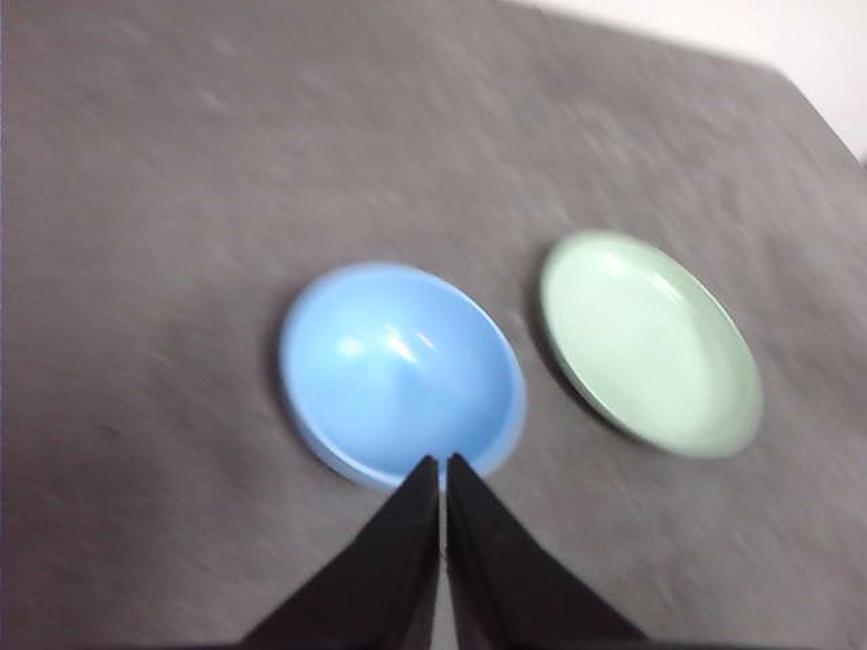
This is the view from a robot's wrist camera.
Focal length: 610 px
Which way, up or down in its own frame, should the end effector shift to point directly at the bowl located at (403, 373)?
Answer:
For pointing at the bowl located at (403, 373), the required vertical shift in the tool frame is down.
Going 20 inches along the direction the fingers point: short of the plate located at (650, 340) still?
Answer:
No.
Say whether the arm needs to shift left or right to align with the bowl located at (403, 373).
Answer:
It's left for the bowl located at (403, 373).
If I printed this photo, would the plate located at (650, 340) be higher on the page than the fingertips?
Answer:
Yes.
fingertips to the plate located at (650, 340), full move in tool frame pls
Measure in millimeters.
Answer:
Move the gripper 171 millimeters to the right, 120 millimeters down and 371 millimeters forward.
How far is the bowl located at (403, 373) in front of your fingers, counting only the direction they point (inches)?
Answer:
About 9.5 inches.
